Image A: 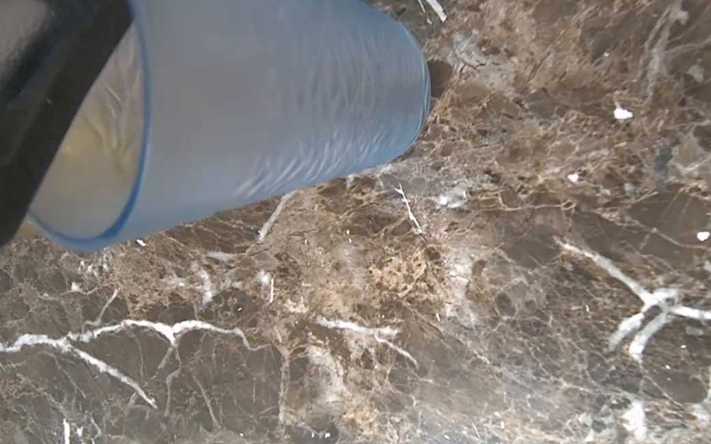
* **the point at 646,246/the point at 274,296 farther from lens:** the point at 274,296
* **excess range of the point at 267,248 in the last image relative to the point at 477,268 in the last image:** 5.7 centimeters
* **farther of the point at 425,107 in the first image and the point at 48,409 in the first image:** the point at 48,409 in the first image
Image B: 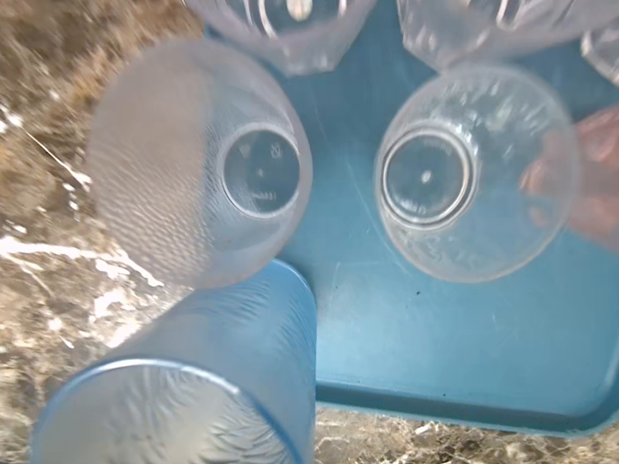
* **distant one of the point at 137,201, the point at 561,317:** the point at 561,317
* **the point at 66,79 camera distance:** 23.4 centimeters
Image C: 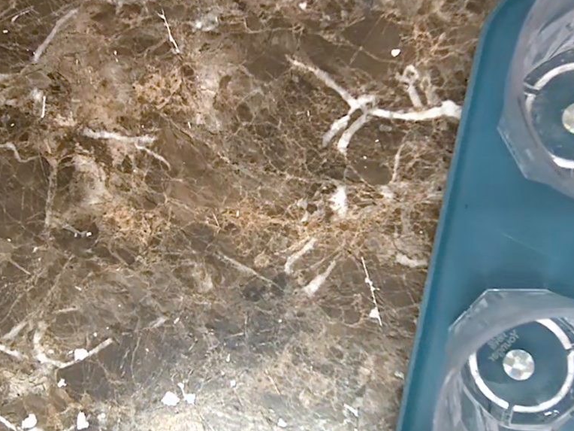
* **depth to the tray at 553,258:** 24.9 centimeters
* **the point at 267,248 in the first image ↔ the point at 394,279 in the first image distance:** 7.9 centimeters
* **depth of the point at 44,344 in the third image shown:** 31.6 centimeters
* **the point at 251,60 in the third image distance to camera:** 27.9 centimeters
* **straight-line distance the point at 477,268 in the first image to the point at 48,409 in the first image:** 33.2 centimeters
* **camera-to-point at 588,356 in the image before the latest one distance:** 24.2 centimeters
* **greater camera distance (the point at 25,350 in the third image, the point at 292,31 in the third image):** the point at 25,350 in the third image
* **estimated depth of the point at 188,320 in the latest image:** 29.5 centimeters
